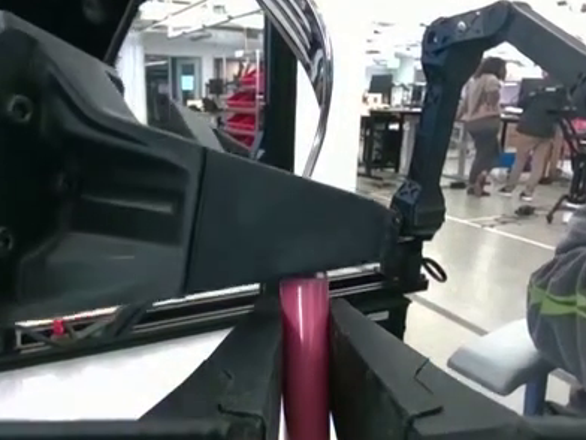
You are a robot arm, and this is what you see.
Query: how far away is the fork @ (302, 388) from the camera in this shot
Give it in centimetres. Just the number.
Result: 9.3
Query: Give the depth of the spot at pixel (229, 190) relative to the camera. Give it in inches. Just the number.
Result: 4.0
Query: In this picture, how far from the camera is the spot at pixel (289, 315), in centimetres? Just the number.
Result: 9.8
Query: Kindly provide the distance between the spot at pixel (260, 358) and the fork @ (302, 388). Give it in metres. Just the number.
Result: 0.023
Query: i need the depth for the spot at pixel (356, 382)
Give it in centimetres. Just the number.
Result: 7.9
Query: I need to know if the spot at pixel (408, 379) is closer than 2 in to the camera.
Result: No
